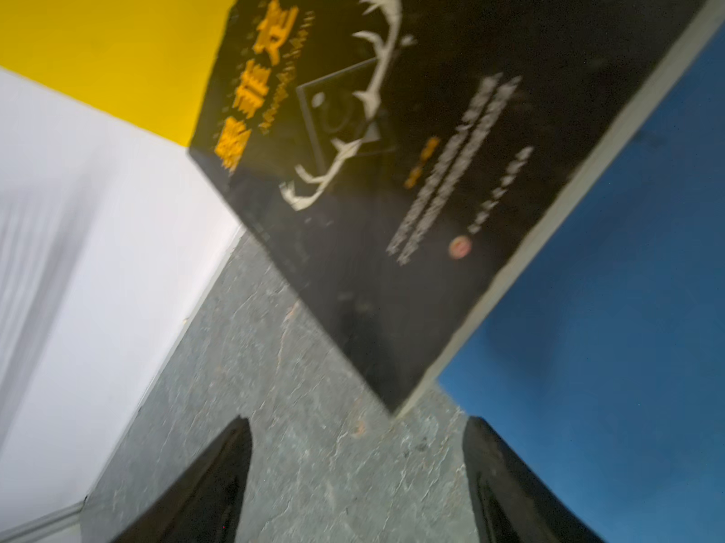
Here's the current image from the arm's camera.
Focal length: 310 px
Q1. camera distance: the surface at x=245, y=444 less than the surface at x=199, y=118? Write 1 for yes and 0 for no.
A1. 1

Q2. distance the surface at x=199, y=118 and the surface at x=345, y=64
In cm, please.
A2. 12.8

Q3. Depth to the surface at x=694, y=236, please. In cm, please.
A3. 9.1

